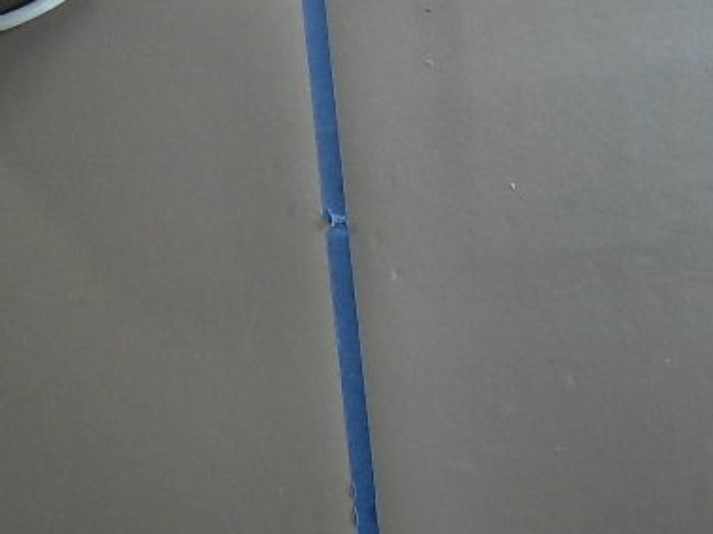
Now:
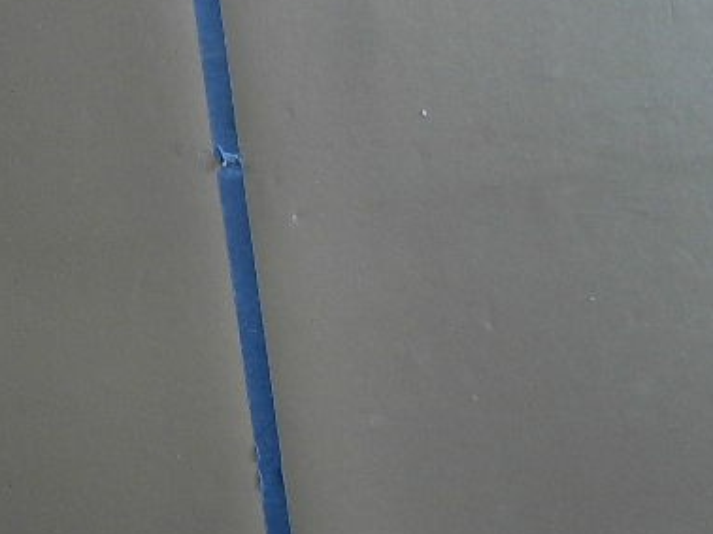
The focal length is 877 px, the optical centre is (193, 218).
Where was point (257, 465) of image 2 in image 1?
[353, 501]
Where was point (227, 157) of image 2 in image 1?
[335, 218]
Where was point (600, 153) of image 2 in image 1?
[674, 228]
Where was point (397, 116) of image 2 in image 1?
[488, 187]
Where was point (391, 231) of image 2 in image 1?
[481, 290]
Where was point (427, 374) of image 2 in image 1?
[513, 424]
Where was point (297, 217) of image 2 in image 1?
[396, 275]
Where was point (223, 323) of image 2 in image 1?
[326, 368]
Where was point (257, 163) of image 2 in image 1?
[362, 224]
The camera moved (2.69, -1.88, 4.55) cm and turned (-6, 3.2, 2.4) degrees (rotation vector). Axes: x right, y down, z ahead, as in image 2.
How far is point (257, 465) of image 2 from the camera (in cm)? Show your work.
Same point in image 1: (353, 501)
Lens distortion: small
With the camera's turn undone = (353, 501) rotated by (6, -3.2, -2.4) degrees = (309, 395)
Parallax in y = 395 - 465 = -70 px
Pixels from centre = 395 - 218 = 177 px
Depth = (focal length · move down - pixels from centre · move ahead) / parallax = (877 · (-1.88) - 177 · 4.55) / (-70) = (-1648.76 - 805.35) / (-70) = -2454.11 / (-70) = 35.1 cm
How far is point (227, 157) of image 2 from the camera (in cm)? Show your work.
Same point in image 1: (335, 218)
Lens distortion: small
With the camera's turn undone = (335, 218) rotated by (6, -3.2, -2.4) degrees = (284, 121)
Parallax in x = 284 - 227 = 57 px
Pixels from centre = 284 - 193 = 91 px
Depth = (focal length · move right - pixels from centre · move ahead) / parallax = (877 · 2.69 - 91 · 4.55) / 57 = (2359.13 - 414.05) / 57 = 1945.08 / 57 = 34.1 cm
